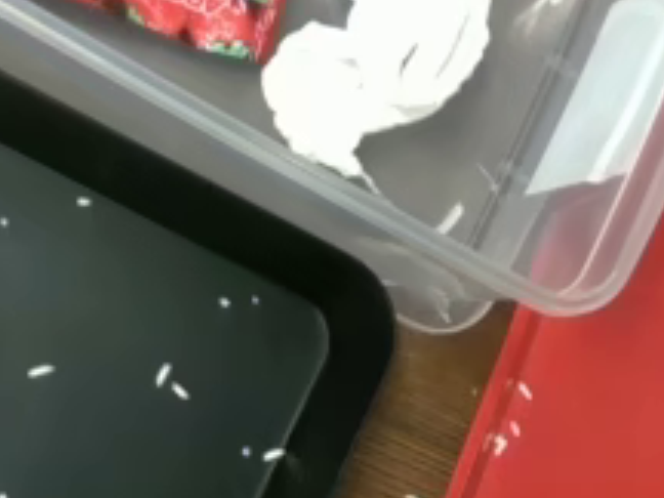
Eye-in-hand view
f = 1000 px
camera-to-surface at 622,13 distance (cm) = 33.8
depth at the surface at 576,342 (cm) = 35.5
the surface at 195,146 depth value (cm) = 27.1
viewer distance to the surface at 391,26 (cm) = 32.9
